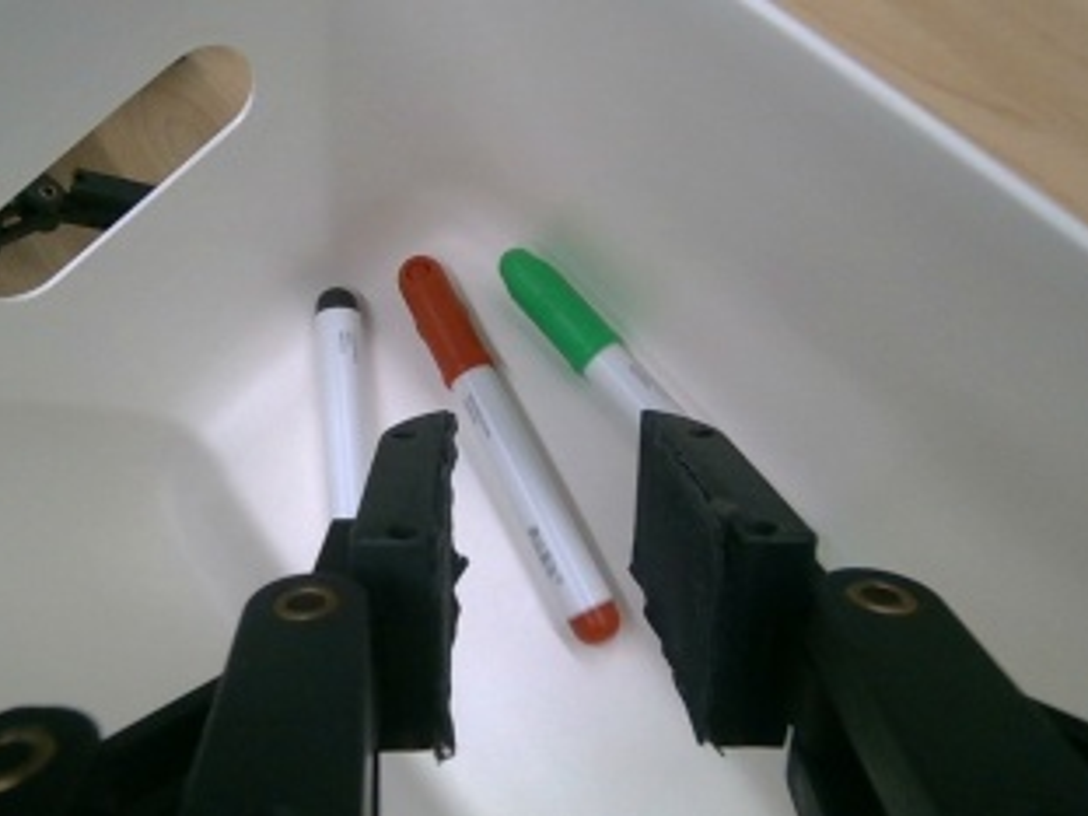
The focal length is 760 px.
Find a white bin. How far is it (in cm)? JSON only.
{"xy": [33, 464], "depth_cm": 20.3}
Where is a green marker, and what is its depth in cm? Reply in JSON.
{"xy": [589, 341], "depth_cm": 22.9}
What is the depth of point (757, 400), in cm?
20.7
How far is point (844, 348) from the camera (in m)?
0.156
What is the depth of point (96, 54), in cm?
15.4
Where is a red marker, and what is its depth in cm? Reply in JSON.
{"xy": [491, 411], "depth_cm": 23.3}
